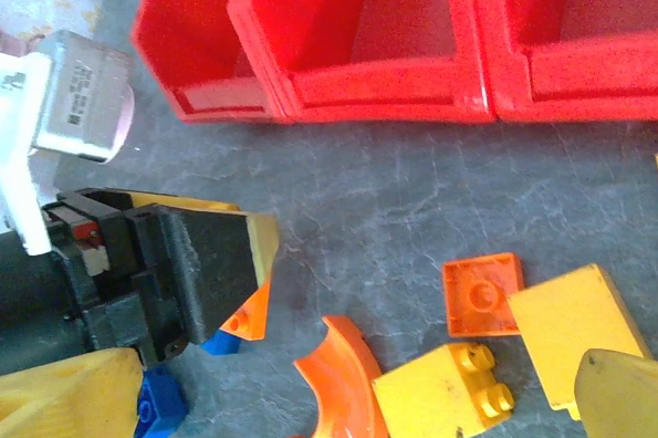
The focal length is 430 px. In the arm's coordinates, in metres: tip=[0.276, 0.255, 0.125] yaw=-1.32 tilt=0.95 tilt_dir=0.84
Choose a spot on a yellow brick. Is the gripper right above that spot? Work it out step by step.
Yellow brick: at (444, 398)
Spot straight below the gripper: (522, 354)
Error right in the image ~ -0.020 m
Error up in the image ~ -0.015 m
Image right, in the arm's axes = (cos(yaw), sin(yaw)) = (cos(-1.32), sin(-1.32)) = (0.248, -0.969)
Image up, in the arm's axes = (-sin(yaw), cos(yaw)) = (0.969, 0.248)
Move = error right * image right + error up * image up = -0.020 * (0.248, -0.969) + (-0.015) * (0.969, 0.248) = (-0.019, 0.016) m
New position = tip + move = (0.276, 0.255) + (-0.019, 0.016) = (0.257, 0.271) m
Length of the move = sqrt((-0.019)**2 + 0.016**2) = 0.025 m
Lined up (within 0.02 m)? 0.025 >= 0.02, so no
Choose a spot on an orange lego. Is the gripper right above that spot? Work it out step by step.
Orange lego: at (478, 283)
Spot straight below the gripper: (522, 354)
Error right in the image ~ -0.011 m
Error up in the image ~ 0.028 m
Image right, in the arm's axes = (cos(yaw), sin(yaw)) = (cos(-1.32), sin(-1.32)) = (0.248, -0.969)
Image up, in the arm's axes = (-sin(yaw), cos(yaw)) = (0.969, 0.248)
Move = error right * image right + error up * image up = -0.011 * (0.248, -0.969) + 0.028 * (0.969, 0.248) = (0.024, 0.018) m
New position = tip + move = (0.276, 0.255) + (0.024, 0.018) = (0.300, 0.273) m
Length of the move = sqrt(0.024**2 + 0.018**2) = 0.030 m
Lined up (within 0.02 m)? 0.030 >= 0.02, so no
